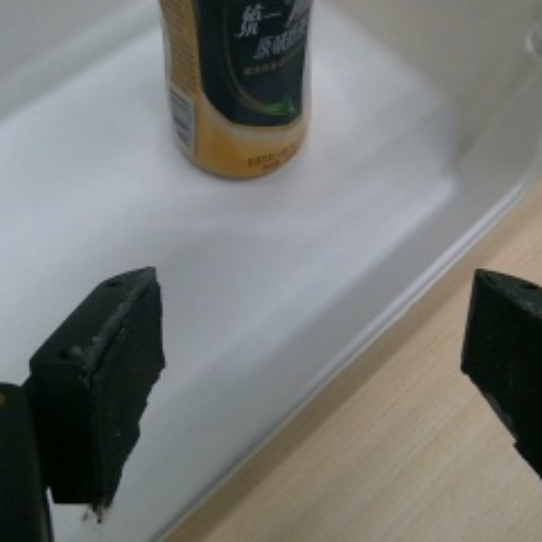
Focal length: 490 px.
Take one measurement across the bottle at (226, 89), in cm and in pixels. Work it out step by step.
Actual span ~ 5.1 cm
Edge pixels: (168, 89), (306, 89)
Span in the image = 306 - 168 = 138 px
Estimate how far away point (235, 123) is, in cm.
18.1
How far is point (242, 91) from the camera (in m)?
0.17
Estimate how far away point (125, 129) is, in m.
0.22
